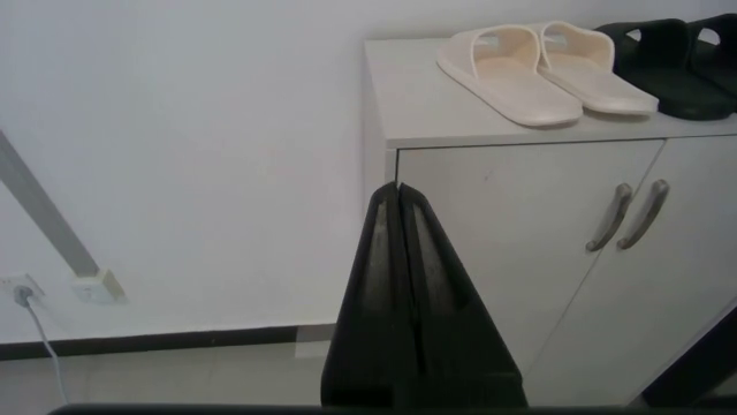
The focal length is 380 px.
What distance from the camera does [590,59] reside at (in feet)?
1.217

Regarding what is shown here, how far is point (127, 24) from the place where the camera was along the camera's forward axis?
448 mm

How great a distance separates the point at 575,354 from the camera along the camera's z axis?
547 mm

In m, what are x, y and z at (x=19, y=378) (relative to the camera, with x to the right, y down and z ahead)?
(-0.758, 0.363, 0.812)

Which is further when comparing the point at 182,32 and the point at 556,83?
the point at 182,32

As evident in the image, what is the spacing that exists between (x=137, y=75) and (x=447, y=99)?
16.05 inches

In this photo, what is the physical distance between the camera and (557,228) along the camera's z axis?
0.363m

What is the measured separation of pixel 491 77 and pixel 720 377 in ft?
2.324

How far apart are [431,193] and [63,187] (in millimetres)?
587

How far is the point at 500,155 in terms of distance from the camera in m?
0.300

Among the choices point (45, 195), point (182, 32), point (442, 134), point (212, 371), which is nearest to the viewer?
point (442, 134)

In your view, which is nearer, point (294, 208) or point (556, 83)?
point (556, 83)

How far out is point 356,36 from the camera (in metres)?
0.483

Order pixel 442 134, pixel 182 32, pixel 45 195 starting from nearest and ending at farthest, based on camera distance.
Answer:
pixel 442 134
pixel 182 32
pixel 45 195

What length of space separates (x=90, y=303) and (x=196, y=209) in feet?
1.158

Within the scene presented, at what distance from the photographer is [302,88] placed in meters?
0.517

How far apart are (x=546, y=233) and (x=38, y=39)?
62.2 cm

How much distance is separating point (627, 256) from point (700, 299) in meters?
0.175

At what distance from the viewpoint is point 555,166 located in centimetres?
31.5

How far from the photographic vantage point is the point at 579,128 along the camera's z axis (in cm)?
30.0

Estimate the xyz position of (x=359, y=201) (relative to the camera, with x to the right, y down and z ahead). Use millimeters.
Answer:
(-12, -19, 639)

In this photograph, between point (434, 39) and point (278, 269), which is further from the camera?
point (278, 269)

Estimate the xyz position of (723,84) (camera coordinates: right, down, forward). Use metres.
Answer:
(0.319, -0.114, 0.332)
